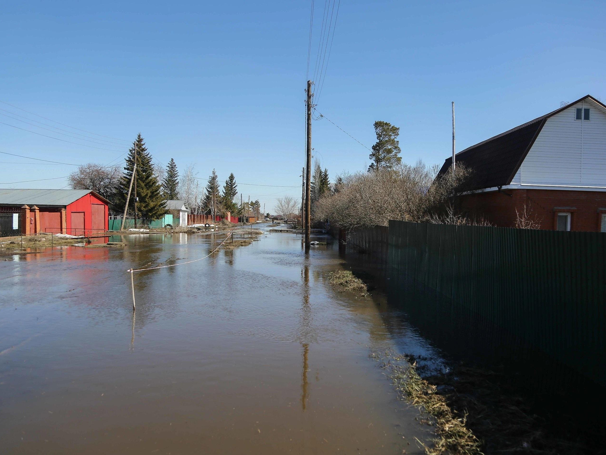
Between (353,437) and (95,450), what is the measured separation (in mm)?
2242

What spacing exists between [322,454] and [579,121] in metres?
18.7

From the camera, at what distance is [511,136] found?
62.5 feet

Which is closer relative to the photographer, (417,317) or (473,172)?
(417,317)

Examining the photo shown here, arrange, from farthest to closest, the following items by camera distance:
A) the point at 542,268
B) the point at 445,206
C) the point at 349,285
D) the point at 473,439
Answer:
the point at 445,206, the point at 349,285, the point at 542,268, the point at 473,439

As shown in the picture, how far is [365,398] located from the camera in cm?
473

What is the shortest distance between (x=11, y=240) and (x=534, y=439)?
1269 inches

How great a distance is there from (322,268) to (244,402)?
12.2m

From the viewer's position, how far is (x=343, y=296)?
36.0 feet

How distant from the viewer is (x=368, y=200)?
2257cm

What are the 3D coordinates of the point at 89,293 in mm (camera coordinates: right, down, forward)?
(-5321, 1657, 10874)

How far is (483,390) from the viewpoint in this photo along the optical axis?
4.86 m

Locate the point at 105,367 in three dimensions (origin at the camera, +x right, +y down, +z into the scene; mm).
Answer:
(-2601, 1839, 5732)

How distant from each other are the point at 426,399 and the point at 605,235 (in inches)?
111

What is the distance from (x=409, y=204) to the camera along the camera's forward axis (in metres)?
19.8

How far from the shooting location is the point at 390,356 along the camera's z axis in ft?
20.3

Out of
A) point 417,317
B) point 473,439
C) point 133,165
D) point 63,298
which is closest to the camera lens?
point 473,439

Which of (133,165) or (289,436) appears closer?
(289,436)

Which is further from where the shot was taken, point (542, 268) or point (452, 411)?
point (542, 268)

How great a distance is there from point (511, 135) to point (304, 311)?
49.5ft

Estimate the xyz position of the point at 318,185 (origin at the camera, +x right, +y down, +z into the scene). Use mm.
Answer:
(2575, -6741, 69078)

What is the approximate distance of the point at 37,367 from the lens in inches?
226

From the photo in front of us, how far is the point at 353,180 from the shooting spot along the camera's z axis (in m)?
38.5
